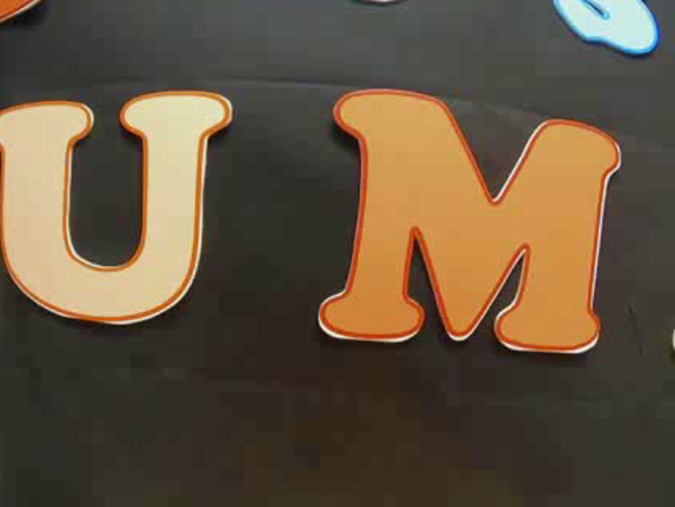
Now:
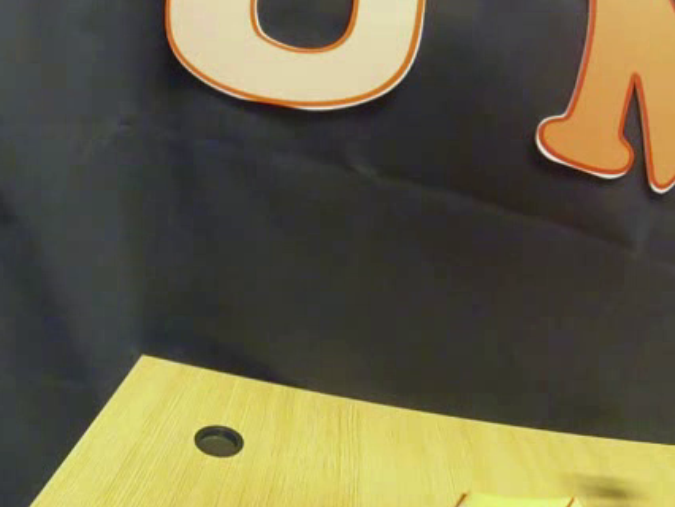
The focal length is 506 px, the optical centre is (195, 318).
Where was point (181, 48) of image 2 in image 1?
[15, 270]
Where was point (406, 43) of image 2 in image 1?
[189, 250]
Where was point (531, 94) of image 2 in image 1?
[310, 275]
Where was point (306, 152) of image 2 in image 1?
[123, 363]
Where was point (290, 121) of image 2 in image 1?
[106, 335]
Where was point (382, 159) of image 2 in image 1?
[185, 356]
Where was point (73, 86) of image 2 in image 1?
out of view
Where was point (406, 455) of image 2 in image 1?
out of view
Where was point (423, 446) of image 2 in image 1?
out of view
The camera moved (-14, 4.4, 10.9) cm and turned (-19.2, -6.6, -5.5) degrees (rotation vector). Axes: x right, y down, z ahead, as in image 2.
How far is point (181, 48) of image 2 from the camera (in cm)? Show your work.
In image 1: (15, 270)
Lens distortion: too large to triangulate
Estimated depth ≈ 50.6 cm
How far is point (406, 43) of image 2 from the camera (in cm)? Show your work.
In image 1: (189, 250)
Lens distortion: too large to triangulate
Estimated depth ≈ 42.3 cm
